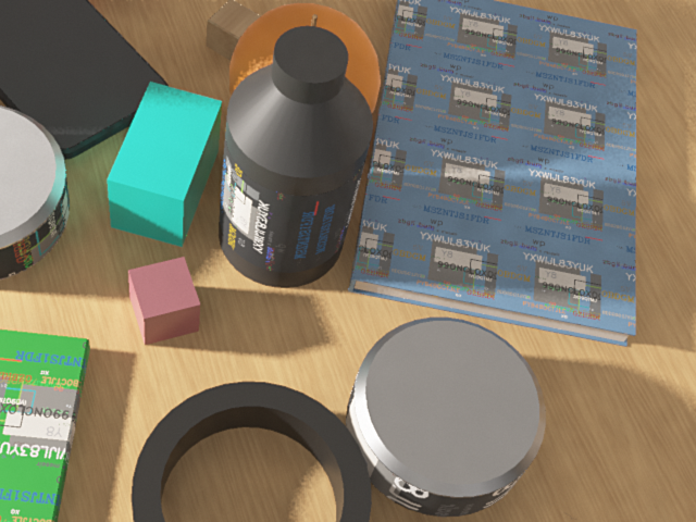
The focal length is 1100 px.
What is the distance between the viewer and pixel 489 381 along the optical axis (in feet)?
1.586

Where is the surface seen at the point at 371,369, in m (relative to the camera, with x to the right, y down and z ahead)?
(0.010, 0.047, 0.478)

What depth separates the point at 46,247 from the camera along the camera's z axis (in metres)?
0.514

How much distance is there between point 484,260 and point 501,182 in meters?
0.050

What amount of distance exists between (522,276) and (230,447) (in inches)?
6.55

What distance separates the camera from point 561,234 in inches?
21.96

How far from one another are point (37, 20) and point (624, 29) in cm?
33.2

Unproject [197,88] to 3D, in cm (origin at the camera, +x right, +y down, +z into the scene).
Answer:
(-8.1, -9.3, 58.9)

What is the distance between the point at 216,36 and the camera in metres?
0.593

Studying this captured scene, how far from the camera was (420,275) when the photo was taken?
53.3 centimetres

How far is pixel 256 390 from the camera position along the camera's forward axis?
18.78 inches

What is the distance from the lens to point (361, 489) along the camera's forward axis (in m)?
0.461

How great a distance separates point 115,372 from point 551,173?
0.247m

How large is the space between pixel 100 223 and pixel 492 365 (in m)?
0.203

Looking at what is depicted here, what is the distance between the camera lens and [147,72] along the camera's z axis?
580 millimetres

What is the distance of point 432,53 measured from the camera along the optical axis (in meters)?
0.609

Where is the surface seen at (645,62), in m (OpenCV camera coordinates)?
(0.174, -0.116, 0.646)
